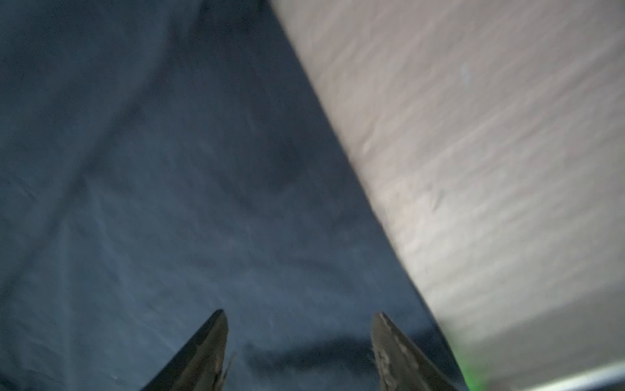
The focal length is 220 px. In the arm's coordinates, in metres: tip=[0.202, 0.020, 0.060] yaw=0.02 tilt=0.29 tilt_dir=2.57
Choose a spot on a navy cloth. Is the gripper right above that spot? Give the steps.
Navy cloth: pixel (183, 201)
Spot straight below the gripper: (318, 253)
Error right in the picture ~ -0.091 m
Error up in the picture ~ 0.030 m
Picture right, in the arm's axes = (cos(yaw), sin(yaw)) = (cos(0.02), sin(0.02)) = (1.000, 0.020)
Picture up, in the arm's axes = (-sin(yaw), cos(yaw)) = (-0.020, 1.000)
Move = error right * picture right + error up * picture up = -0.091 * (1.000, 0.020) + 0.030 * (-0.020, 1.000) = (-0.092, 0.028) m
Goal = tip + move = (0.202, 0.020) + (-0.092, 0.028) = (0.110, 0.048) m
Distance to move = sqrt((-0.092)**2 + 0.028**2) = 0.096 m
Lined up (within 0.02 m)? 0.096 >= 0.02, so no
